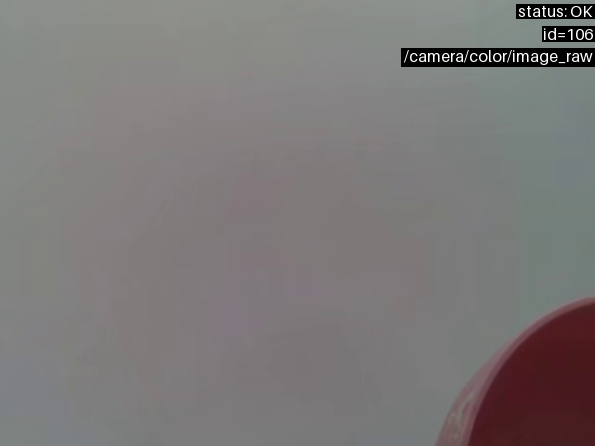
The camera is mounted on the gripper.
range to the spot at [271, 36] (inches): 23
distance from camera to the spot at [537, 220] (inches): 24
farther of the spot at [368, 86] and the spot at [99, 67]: spot at [368, 86]
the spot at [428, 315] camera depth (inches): 20
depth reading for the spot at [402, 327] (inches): 19
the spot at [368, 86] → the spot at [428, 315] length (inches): 10
